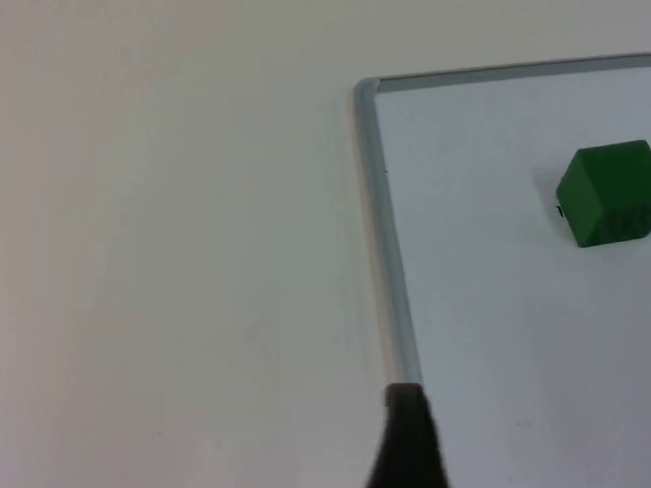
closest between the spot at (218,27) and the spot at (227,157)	spot at (227,157)
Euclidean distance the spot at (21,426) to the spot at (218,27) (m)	0.370
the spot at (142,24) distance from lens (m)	0.570
